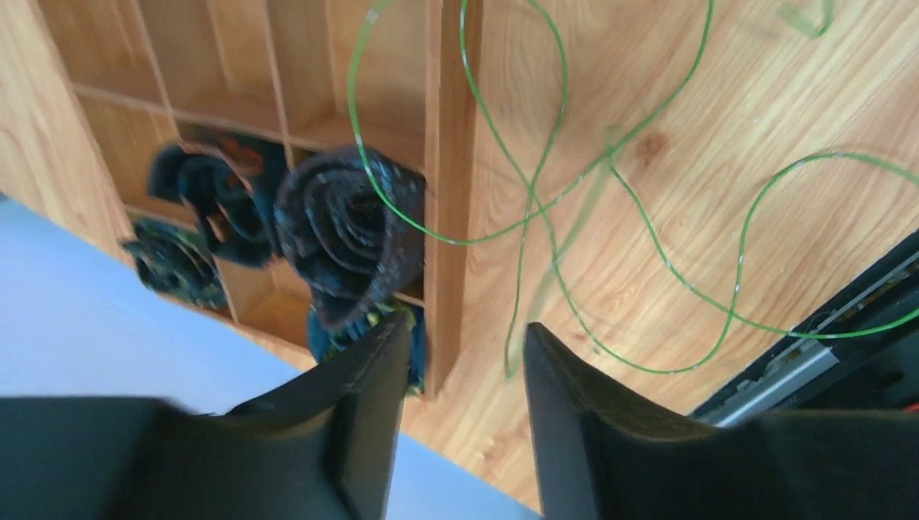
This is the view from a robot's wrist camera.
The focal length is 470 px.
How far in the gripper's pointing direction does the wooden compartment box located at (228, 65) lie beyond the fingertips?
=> 199 mm.
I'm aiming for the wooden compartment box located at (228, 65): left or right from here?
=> Left.
